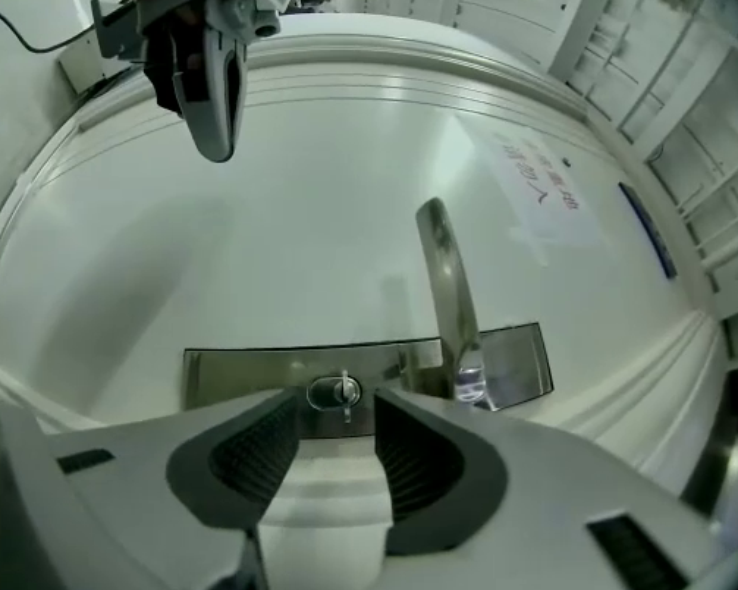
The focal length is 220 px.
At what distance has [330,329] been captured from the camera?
7.19 inches

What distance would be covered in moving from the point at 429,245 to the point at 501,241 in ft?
0.50

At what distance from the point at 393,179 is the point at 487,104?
0.45m

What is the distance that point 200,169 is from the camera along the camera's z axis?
225mm

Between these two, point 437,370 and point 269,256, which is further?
point 269,256

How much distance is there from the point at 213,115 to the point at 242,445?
0.19 meters

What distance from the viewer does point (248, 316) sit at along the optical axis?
0.572ft

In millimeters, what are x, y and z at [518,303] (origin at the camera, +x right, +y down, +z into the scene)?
(161, 9, 223)

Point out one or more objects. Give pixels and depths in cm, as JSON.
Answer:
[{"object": "key", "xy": [344, 392], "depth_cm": 15.9}, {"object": "lock plate", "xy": [241, 374], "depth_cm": 15.3}, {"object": "handle", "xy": [451, 282], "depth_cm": 13.7}]

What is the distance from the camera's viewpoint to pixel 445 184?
0.27m

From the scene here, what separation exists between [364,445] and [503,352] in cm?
14.9

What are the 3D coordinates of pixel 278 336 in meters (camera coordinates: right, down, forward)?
(-0.075, 0.036, 0.173)

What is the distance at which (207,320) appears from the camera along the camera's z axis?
166 millimetres

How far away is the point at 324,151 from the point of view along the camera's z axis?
260 millimetres

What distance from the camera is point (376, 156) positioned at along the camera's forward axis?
10.58 inches

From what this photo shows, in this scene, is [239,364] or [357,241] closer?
[239,364]

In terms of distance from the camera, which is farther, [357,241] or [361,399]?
[357,241]

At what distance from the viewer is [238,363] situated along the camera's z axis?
0.16 metres
